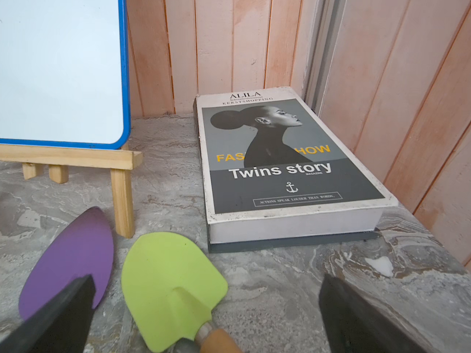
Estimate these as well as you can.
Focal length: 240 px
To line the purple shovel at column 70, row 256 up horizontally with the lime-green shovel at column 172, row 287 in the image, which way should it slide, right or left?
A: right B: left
A
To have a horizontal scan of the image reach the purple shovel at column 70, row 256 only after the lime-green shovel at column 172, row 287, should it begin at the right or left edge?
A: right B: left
A
